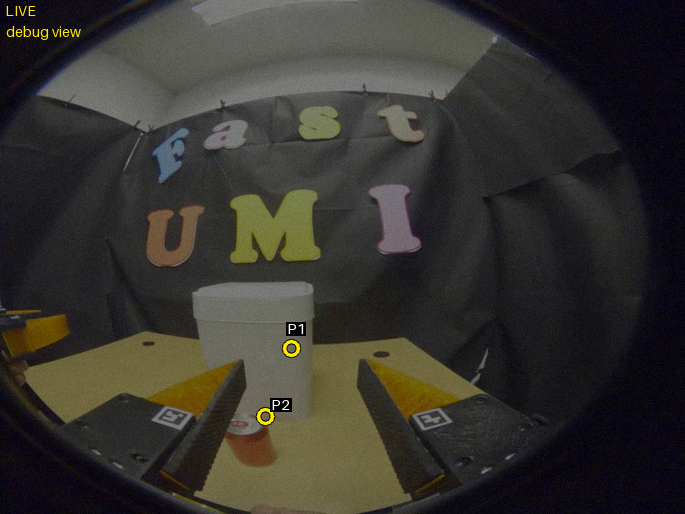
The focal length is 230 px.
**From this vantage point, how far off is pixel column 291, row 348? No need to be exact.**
0.33 metres.

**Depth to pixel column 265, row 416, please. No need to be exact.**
0.32 metres.

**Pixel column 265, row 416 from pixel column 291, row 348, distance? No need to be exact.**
0.20 metres.

